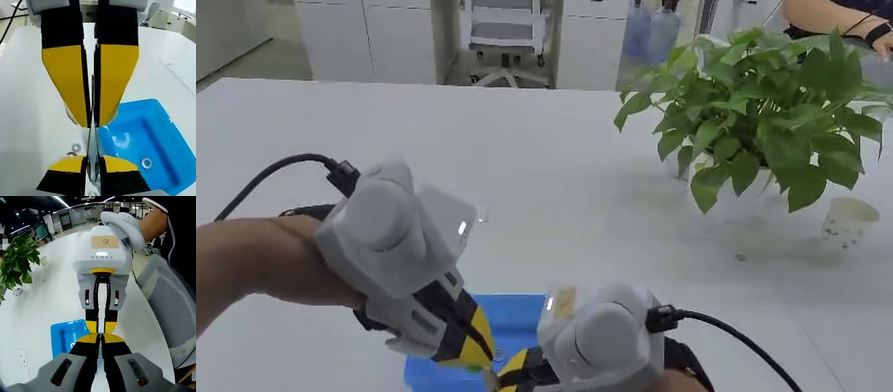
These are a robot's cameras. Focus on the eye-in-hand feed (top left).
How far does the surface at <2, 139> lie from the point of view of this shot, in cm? The surface at <2, 139> appears at a camera distance of 21.3 centimeters.
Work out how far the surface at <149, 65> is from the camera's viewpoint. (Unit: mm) Relative to the camera, the surface at <149, 65> sits at a depth of 464 millimeters.
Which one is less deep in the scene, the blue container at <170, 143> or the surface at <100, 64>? Of the blue container at <170, 143> and the surface at <100, 64>, nearest the camera position is the surface at <100, 64>.
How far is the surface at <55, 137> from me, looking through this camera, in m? The surface at <55, 137> lies at roughly 0.238 meters from the camera.
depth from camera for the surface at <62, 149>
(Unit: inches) Seen from the camera, the surface at <62, 149> lies at a depth of 8.8 inches.
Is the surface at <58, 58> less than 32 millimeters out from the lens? Nope
